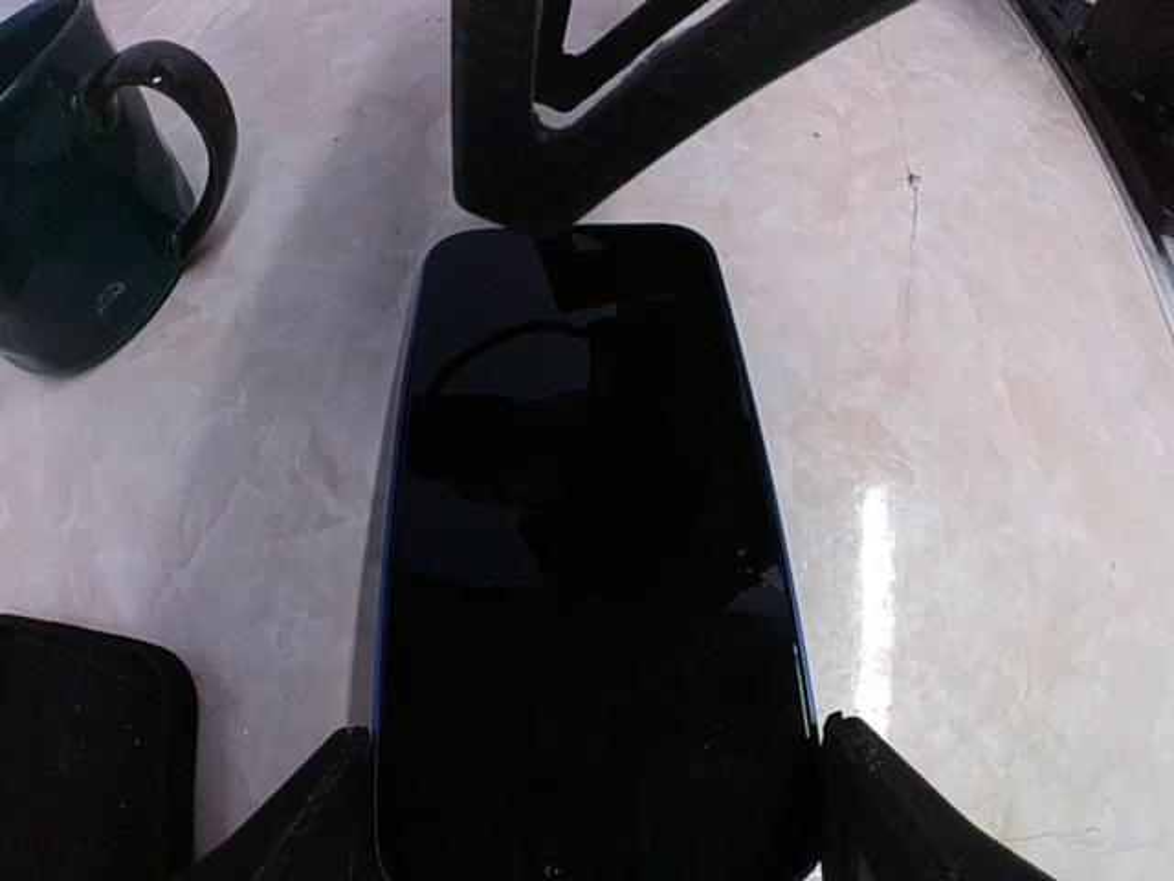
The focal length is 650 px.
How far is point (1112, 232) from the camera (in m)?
0.168
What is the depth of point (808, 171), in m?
0.174
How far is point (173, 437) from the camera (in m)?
0.143
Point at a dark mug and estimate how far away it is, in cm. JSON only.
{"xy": [103, 221], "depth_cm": 12.7}
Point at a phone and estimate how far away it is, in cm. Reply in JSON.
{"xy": [597, 714], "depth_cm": 9.6}
